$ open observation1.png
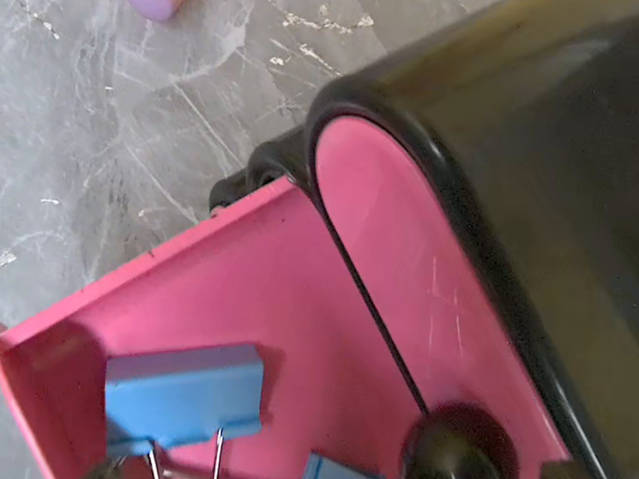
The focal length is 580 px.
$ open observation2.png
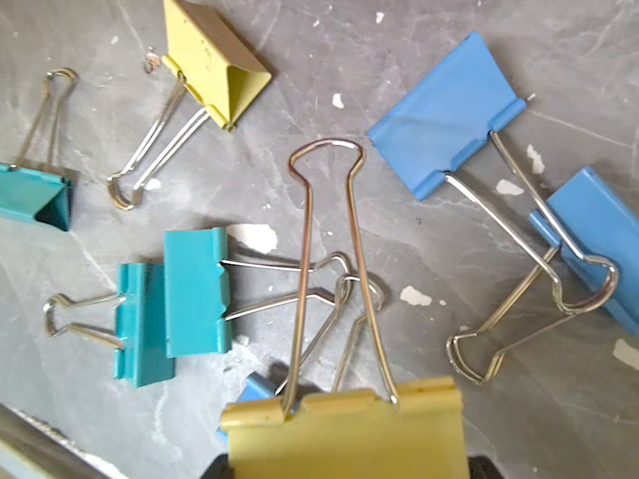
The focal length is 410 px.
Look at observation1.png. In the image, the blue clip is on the left.
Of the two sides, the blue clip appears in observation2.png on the right.
